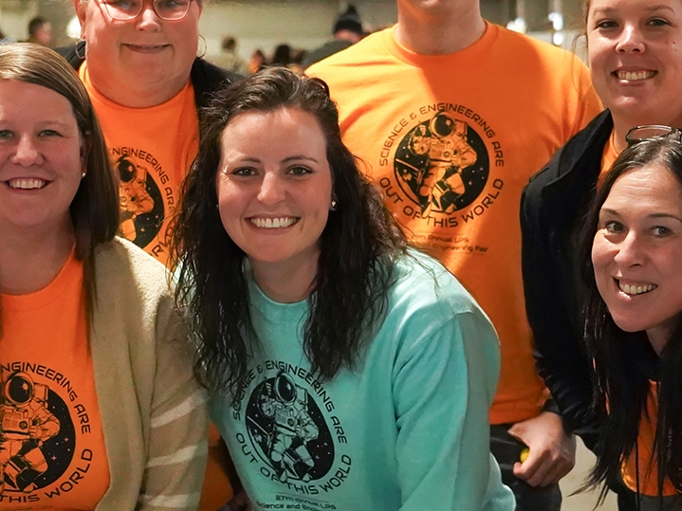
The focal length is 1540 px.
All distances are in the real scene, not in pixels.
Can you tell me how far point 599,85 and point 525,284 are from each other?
14.9 inches

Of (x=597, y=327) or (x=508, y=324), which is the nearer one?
(x=597, y=327)

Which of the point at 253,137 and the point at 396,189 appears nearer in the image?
the point at 253,137

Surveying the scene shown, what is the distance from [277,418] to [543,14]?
35839 millimetres

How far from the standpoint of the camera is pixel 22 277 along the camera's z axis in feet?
7.42

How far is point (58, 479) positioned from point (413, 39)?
1207 millimetres

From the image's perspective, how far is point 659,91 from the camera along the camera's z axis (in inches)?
101

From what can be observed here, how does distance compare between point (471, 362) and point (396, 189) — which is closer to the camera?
point (471, 362)

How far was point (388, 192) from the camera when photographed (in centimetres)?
289

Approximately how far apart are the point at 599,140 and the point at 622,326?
613 millimetres

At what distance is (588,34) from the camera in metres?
2.66

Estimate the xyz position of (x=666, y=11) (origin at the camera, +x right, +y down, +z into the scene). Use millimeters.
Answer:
(522, -391, 2567)

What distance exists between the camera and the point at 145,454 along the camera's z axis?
2.27m

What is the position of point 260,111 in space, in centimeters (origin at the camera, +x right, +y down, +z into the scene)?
(-12, -21, 228)

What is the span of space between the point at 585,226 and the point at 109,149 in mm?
897

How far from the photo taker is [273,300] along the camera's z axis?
7.58 ft

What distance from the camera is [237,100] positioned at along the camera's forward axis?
7.58 ft

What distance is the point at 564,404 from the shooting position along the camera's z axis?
8.95 feet

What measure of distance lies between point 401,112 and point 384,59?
0.15 meters

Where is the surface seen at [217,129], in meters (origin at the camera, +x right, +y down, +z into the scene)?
(-0.19, -0.19, 2.32)

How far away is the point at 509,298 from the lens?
2880 mm
